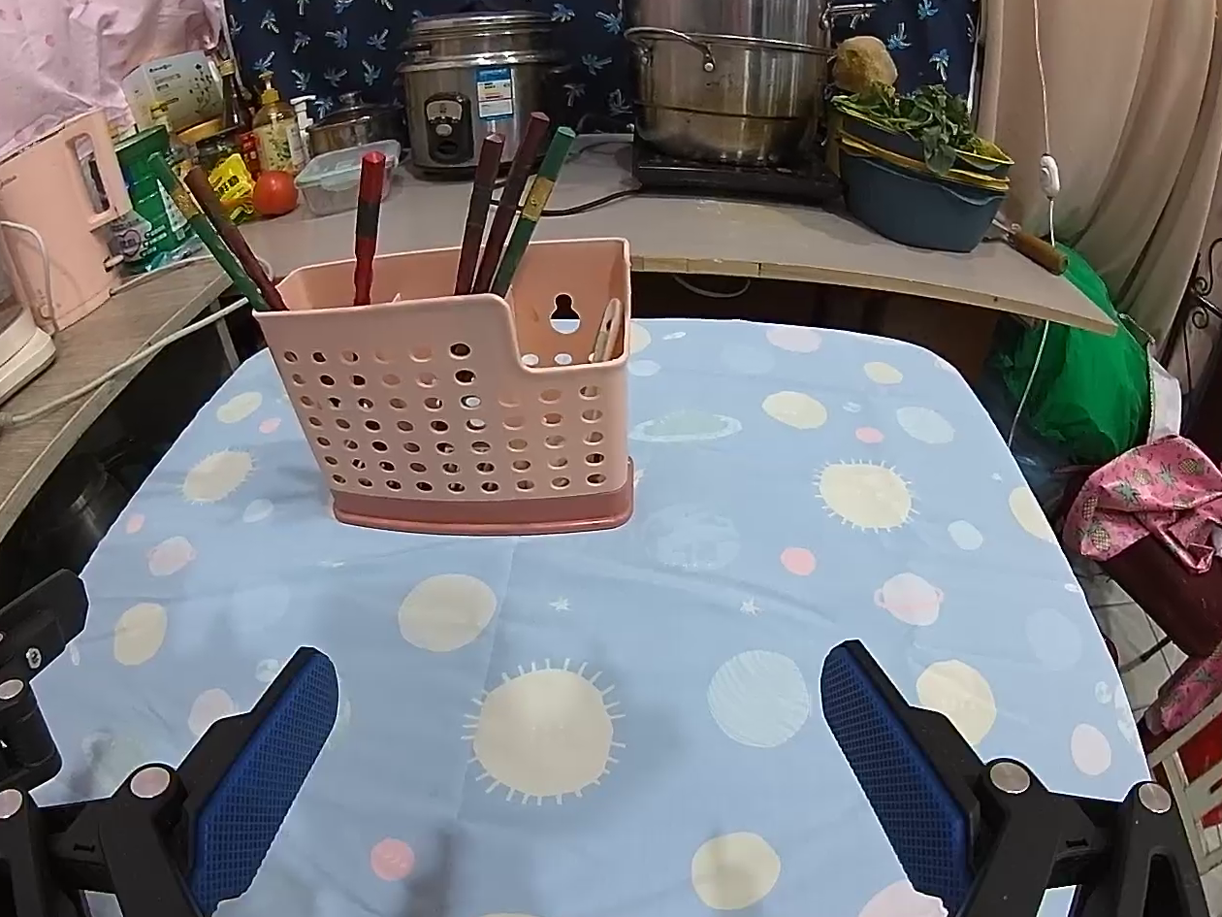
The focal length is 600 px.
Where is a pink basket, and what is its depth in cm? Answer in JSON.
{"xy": [444, 414], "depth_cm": 28.8}
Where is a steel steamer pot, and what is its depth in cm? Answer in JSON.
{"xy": [730, 16], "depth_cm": 53.6}
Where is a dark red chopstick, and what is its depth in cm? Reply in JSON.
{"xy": [374, 169], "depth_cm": 18.5}
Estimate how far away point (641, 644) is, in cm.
27.9
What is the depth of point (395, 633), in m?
0.292
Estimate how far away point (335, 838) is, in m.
0.212
